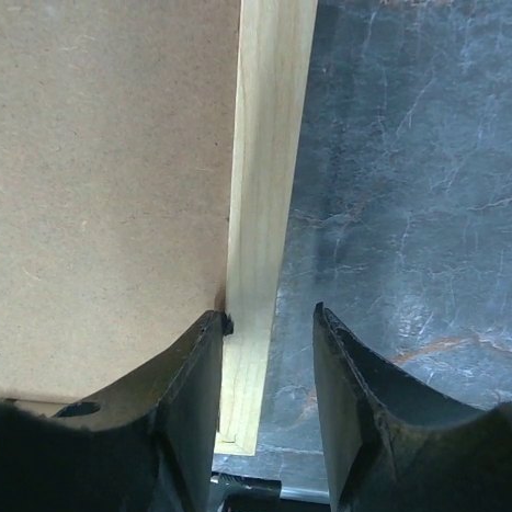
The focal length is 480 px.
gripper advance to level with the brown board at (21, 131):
21 millimetres
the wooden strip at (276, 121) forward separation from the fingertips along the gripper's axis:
22 millimetres
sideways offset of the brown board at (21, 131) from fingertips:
62 millimetres to the left
